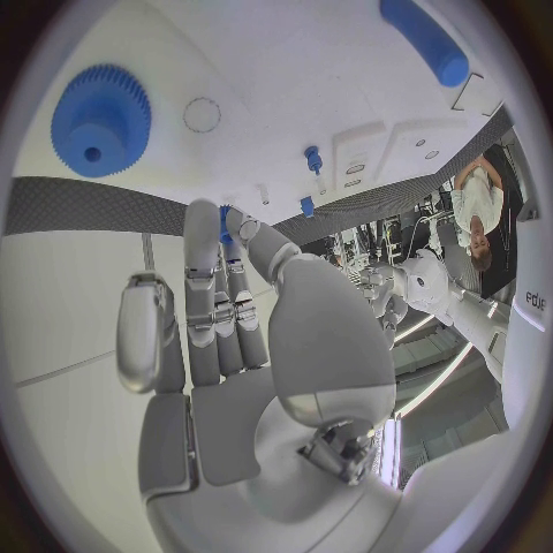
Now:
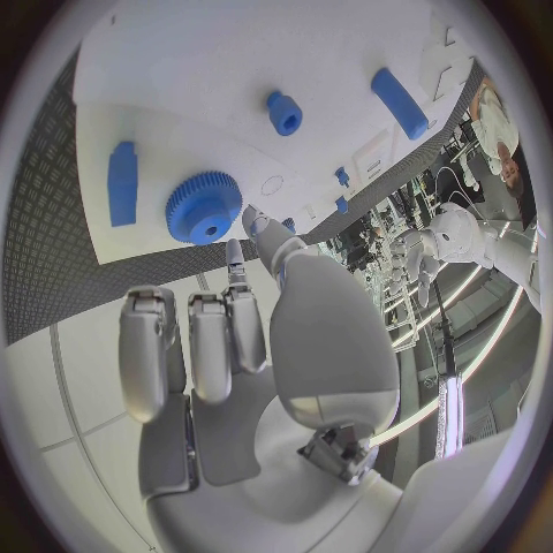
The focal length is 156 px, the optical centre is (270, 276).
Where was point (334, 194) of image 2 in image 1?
[300, 186]
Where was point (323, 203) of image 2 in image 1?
[282, 190]
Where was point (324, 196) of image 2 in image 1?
[285, 180]
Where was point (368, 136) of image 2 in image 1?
[359, 116]
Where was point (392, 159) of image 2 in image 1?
[376, 176]
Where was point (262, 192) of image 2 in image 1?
[185, 123]
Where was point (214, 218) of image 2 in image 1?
[91, 122]
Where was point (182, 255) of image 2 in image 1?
[88, 192]
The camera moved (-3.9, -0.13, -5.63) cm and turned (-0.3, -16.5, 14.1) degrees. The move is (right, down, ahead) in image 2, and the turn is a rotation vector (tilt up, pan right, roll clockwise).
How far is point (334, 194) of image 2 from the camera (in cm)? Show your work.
Match in image 1: (300, 186)
Lens distortion: too large to triangulate
Estimated depth ≈ 24.4 cm
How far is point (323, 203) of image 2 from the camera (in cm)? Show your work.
Match in image 1: (282, 190)
Lens distortion: too large to triangulate
Estimated depth ≈ 25.7 cm
